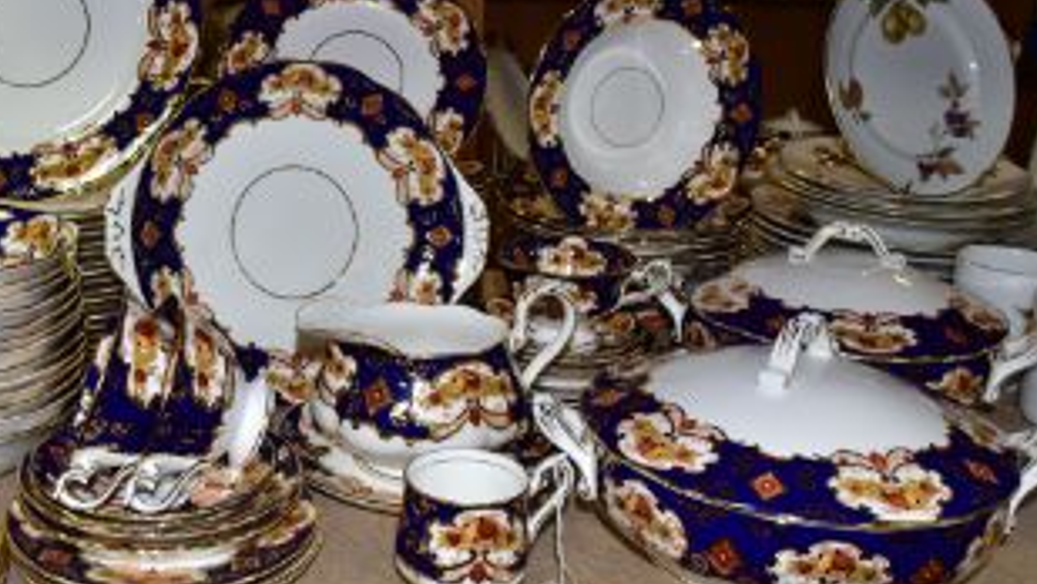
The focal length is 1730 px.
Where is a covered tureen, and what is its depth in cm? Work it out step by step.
Location: (800, 478)
Endpoints: (552, 438), (1015, 505)
Size in the image = sqrt((1015 - 552)^2 + (505 - 438)^2) = 468 px
True size: about 24.8 cm
Distance from the camera = focal length * true size / size in the image = 1730 * 24.8 / 468 = 91.7 cm
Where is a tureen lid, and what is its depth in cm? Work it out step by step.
Location: (803, 434)
Endpoints: (585, 397), (1018, 471)
Size in the image = sqrt((1018 - 585)^2 + (471 - 397)^2) = 439 px
True size: about 23.4 cm
Distance from the camera = focal length * true size / size in the image = 1730 * 23.4 / 439 = 92.2 cm
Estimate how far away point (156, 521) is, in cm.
93.2
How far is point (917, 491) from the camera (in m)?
0.89
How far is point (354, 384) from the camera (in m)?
1.00
